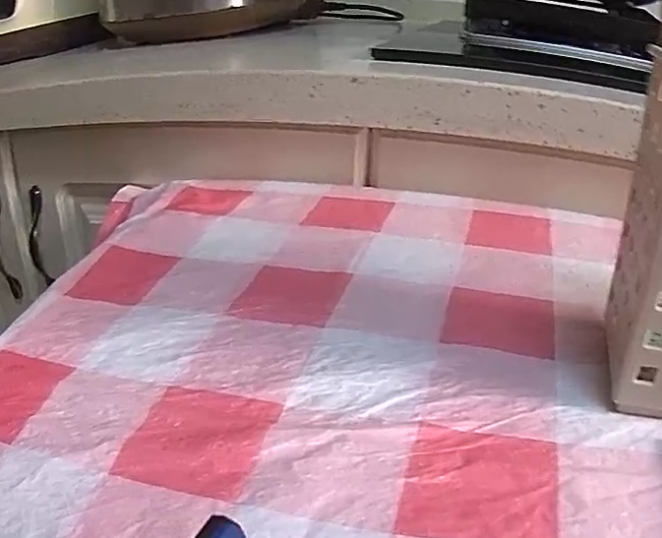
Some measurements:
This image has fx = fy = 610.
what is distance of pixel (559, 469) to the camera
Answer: Estimated at 8.2 in.
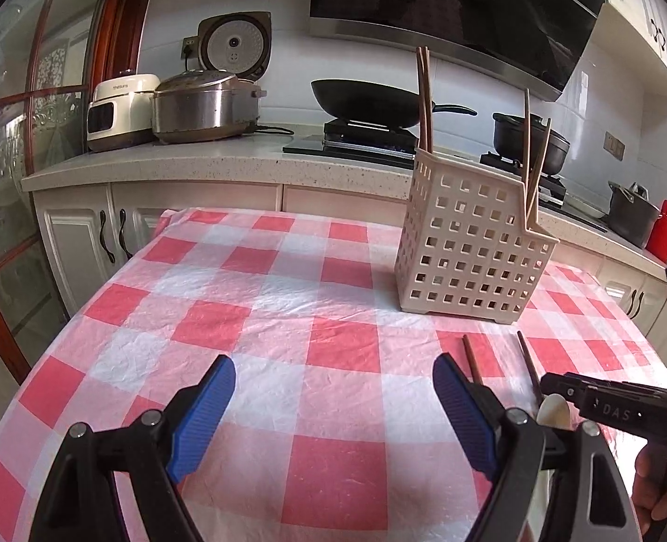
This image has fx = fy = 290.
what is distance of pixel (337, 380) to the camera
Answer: Estimated at 7.7 in.
